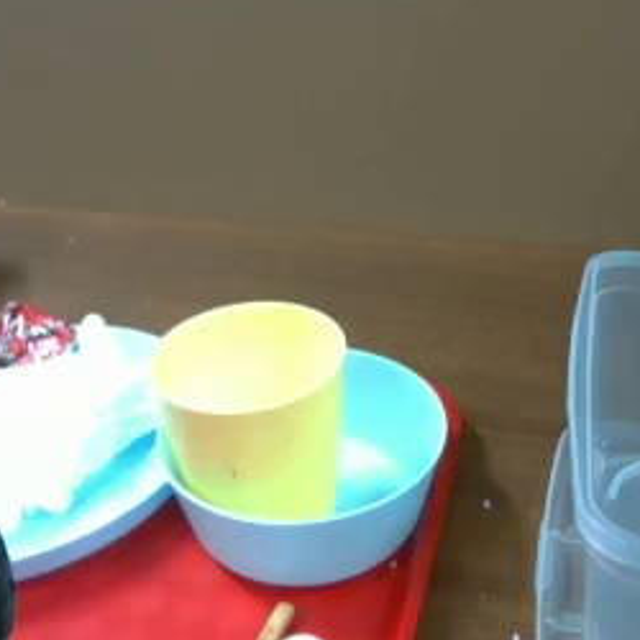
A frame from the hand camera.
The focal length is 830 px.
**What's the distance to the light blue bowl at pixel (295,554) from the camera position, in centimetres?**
31 centimetres.

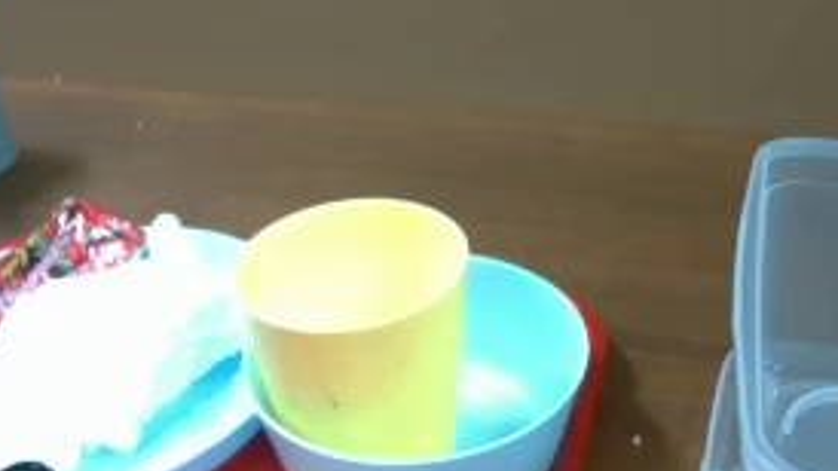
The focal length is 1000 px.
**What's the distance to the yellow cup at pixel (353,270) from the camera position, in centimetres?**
35 centimetres.

